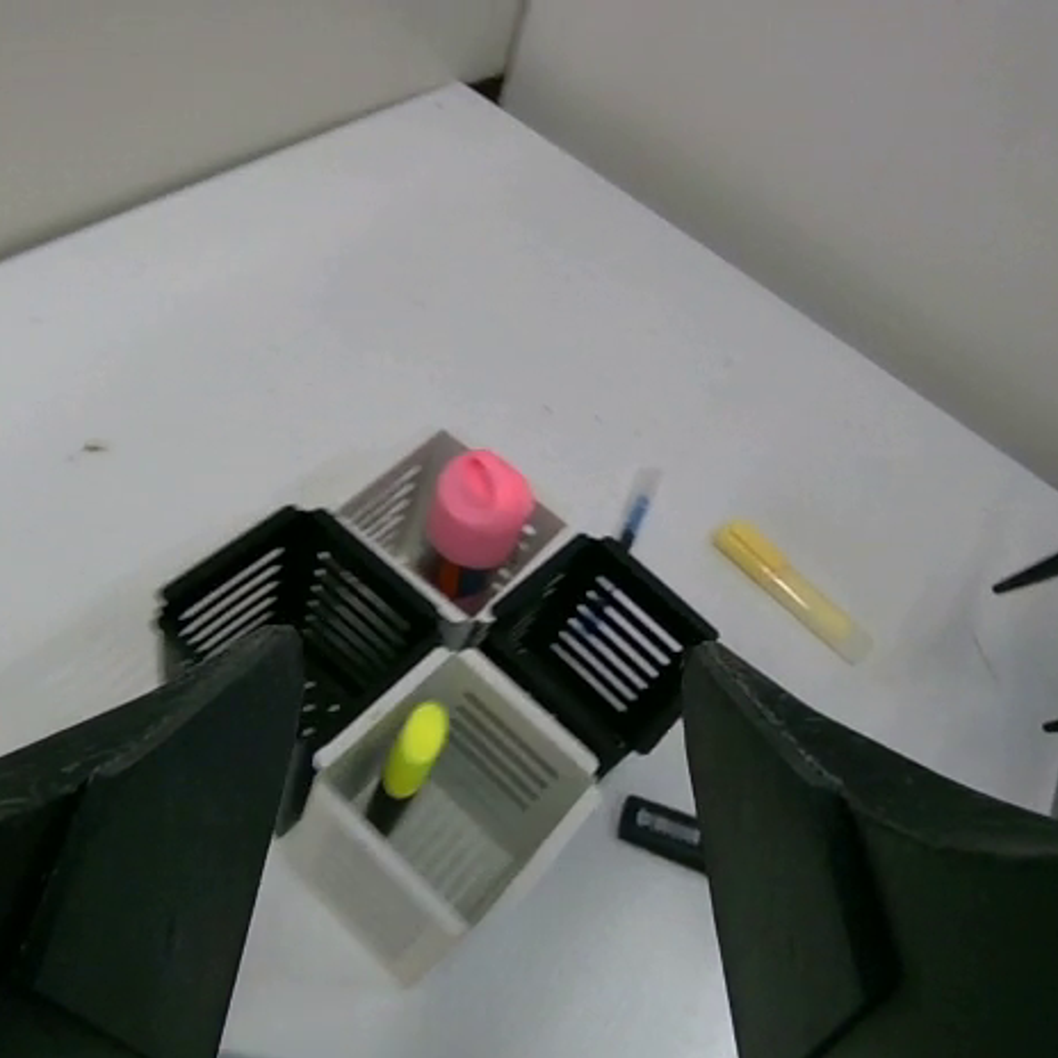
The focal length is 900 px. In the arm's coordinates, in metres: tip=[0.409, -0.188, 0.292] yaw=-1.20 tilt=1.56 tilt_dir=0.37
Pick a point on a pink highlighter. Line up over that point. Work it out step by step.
Pink highlighter: pixel (484, 502)
Going straight down, the gripper lands at: (315, 1012)
Gap right in the picture: about 0.031 m
Gap up in the picture: about 0.168 m
Picture right, in the arm's axes = (cos(yaw), sin(yaw)) = (cos(-1.20), sin(-1.20)) = (0.362, -0.932)
Picture up, in the arm's axes = (-sin(yaw), cos(yaw)) = (0.932, 0.362)
Move = gap right * picture right + gap up * picture up = 0.031 * (0.362, -0.932) + 0.168 * (0.932, 0.362) = (0.168, 0.032) m
New position = tip + move = (0.409, -0.188) + (0.168, 0.032) = (0.577, -0.156) m
Distance to move = sqrt(0.168^2 + 0.032^2) = 0.171 m
Already lined up (within 0.02 m)? 0.171 >= 0.02, so no
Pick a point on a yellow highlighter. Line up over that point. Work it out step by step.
Yellow highlighter: pixel (742, 546)
Going straight down, the gripper lands at: (315, 1012)
Gap right in the picture: about 0.224 m
Gap up in the picture: about 0.282 m
Picture right, in the arm's axes = (cos(yaw), sin(yaw)) = (cos(-1.20), sin(-1.20)) = (0.362, -0.932)
Picture up, in the arm's axes = (-sin(yaw), cos(yaw)) = (0.932, 0.362)
Move = gap right * picture right + gap up * picture up = 0.224 * (0.362, -0.932) + 0.282 * (0.932, 0.362) = (0.344, -0.107) m
New position = tip + move = (0.409, -0.188) + (0.344, -0.107) = (0.753, -0.295) m
Distance to move = sqrt(0.344^2 + (-0.107)^2) = 0.360 m
Already lined up (within 0.02 m)? 0.360 >= 0.02, so no
